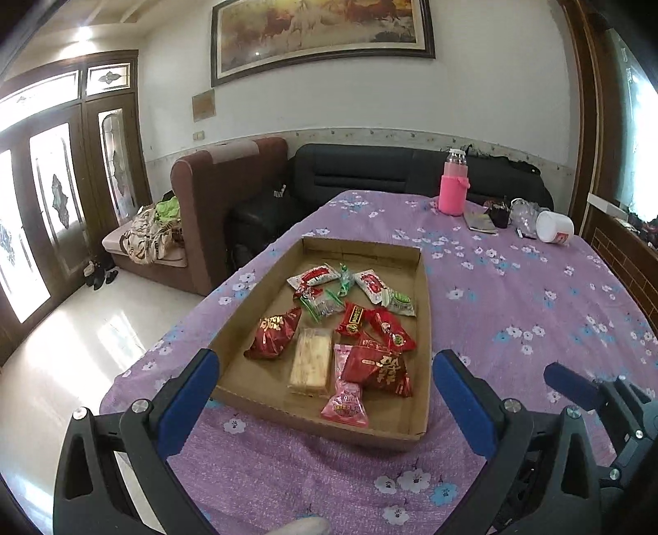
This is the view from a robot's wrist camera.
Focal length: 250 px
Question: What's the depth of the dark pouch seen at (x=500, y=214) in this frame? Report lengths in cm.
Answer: It's 56.2 centimetres away.

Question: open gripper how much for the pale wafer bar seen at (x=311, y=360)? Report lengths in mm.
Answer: Around 38 millimetres, I'd say.

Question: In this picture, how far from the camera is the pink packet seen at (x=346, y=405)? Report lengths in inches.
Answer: 7.4 inches or so.

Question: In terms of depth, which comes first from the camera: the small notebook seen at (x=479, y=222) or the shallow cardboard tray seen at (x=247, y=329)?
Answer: Looks like the shallow cardboard tray.

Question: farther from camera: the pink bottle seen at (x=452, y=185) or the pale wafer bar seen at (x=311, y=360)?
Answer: That's the pink bottle.

